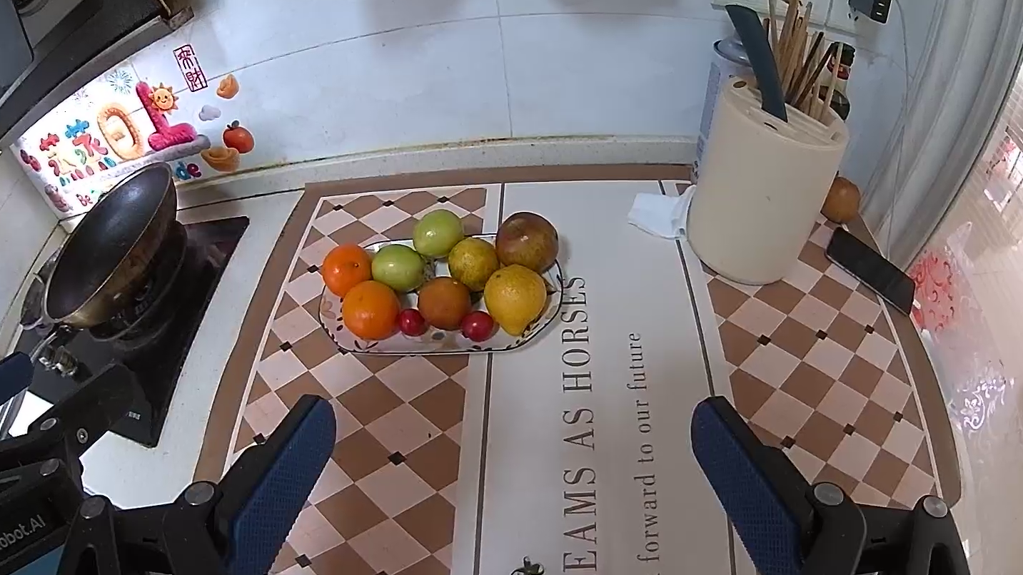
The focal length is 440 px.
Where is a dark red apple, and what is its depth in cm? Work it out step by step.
Pixel: (527, 241)
Endpoints: (496, 234), (558, 248)
Size in pixels = sqrt((558 - 496)**2 + (248 - 234)**2) = 64 px
Physical size ~ 6.6 cm
Distance from the camera = focal length * physical size / size in pixels = 440 * 6.6 / 64 = 45.4 cm
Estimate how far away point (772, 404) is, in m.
0.377
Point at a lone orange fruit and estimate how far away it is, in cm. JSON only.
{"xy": [842, 198], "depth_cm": 49.2}
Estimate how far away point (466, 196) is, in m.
0.610
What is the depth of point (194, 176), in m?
0.652
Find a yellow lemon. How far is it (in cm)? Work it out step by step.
Pixel: (515, 298)
Endpoints: (493, 274), (537, 318)
Size in pixels = sqrt((537 - 493)**2 + (318 - 274)**2) = 62 px
Physical size ~ 6.0 cm
Distance from the camera = focal length * physical size / size in pixels = 440 * 6.0 / 62 = 42.6 cm
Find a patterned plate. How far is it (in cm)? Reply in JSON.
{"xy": [526, 336], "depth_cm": 43.4}
